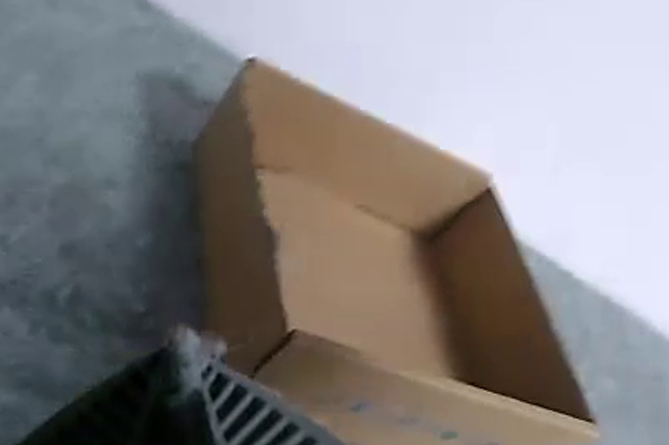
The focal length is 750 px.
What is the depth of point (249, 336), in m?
0.243
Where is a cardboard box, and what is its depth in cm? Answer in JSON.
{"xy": [372, 293], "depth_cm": 35.2}
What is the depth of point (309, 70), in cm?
43.2
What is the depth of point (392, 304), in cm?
35.5
